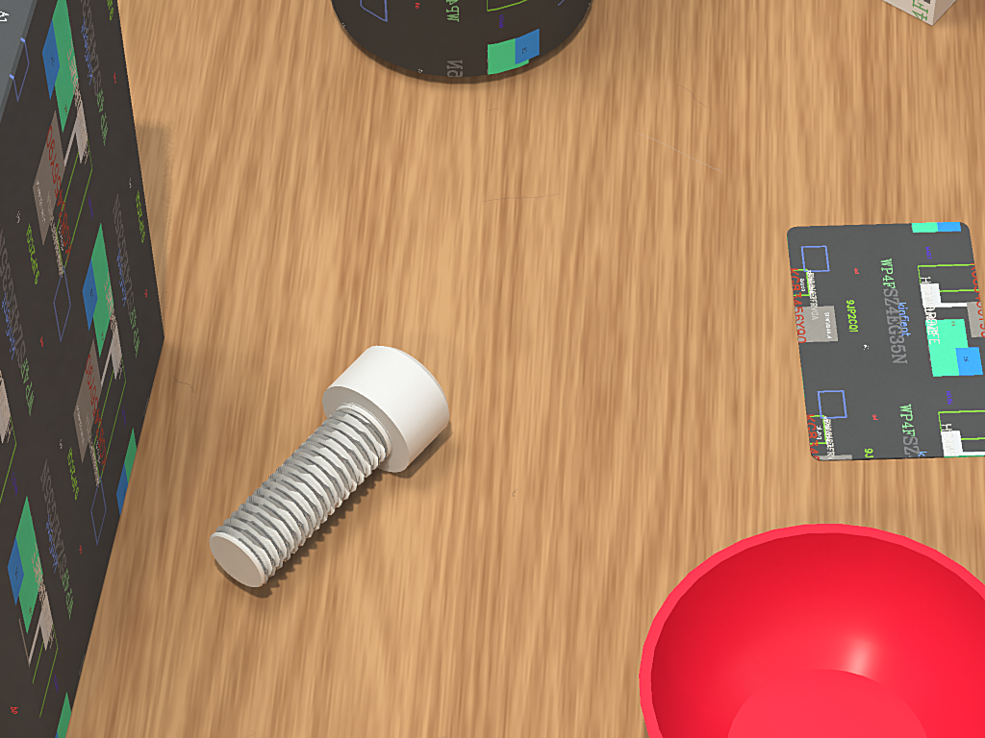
1. Estimate the camera's range to the card @ (890, 340).
[A] 37.9 in
[B] 78.4 in
A
2. What's the depth to the surface at (692, 26)?
[A] 28.2 in
[B] 41.1 in
B
3. Give me the range from the camera to the bolt @ (335, 460).
[A] 35.9 in
[B] 24.0 in
A
4. Relative to the camera, is the surface at (670, 613) nearer than the surface at (205, 211)?
[A] Yes
[B] No
A
5. Find out if the surface at (405, 33) is farther than 20 in from the camera
[A] Yes
[B] No
A
6. Would you say the surface at (797, 715) sits under 53 in away from the camera?
[A] Yes
[B] No
A
7. I need to know: is the surface at (600, 485) over 86 in from the camera?
[A] Yes
[B] No
B
